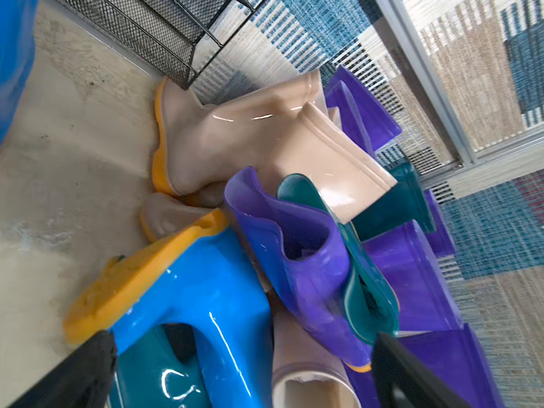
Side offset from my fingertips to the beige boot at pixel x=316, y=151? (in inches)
right by 3.1 inches
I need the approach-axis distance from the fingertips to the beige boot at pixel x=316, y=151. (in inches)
8.5 inches
